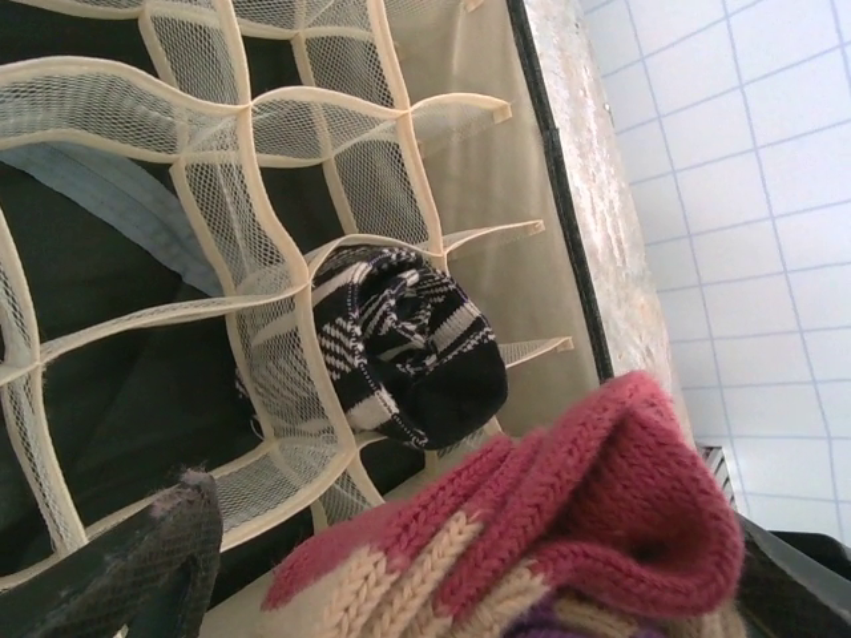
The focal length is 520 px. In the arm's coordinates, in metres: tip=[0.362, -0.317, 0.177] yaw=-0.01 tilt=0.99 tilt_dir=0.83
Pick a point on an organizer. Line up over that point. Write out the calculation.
Organizer: at (525, 200)
Spot straight below the gripper: (139, 461)
Offset right in the picture: about 0.155 m
Offset up in the picture: about 0.133 m
Picture right, in the arm's axes = (cos(yaw), sin(yaw)) = (cos(-0.01), sin(-0.01)) = (1.000, -0.010)
Picture up, in the arm's axes = (-sin(yaw), cos(yaw)) = (0.010, 1.000)
Move = offset right * picture right + offset up * picture up = 0.155 * (1.000, -0.010) + 0.133 * (0.010, 1.000) = (0.156, 0.131) m
Target = tip + move = (0.362, -0.317) + (0.156, 0.131) = (0.518, -0.186) m
Length of the move = sqrt(0.156^2 + 0.131^2) = 0.204 m
Lined up before moving (within 0.02 m)? 0.204 >= 0.02, so no
